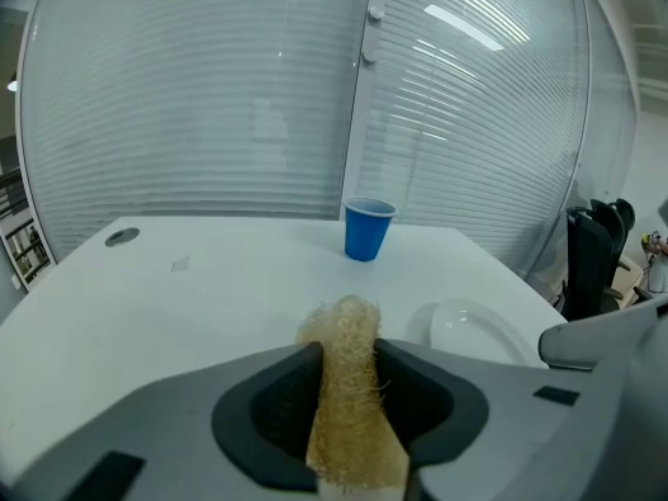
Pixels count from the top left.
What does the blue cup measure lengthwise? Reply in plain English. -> Based on the photo, the length of the blue cup is estimated at 90 mm.
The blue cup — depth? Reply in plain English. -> In this image, the depth of the blue cup is roughly 238 mm.
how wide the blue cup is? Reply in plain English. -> The span of the blue cup from edge to edge is 54 mm.
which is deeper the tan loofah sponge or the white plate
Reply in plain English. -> Given the tan loofah sponge and the white plate, the farther one from the lens is the white plate.
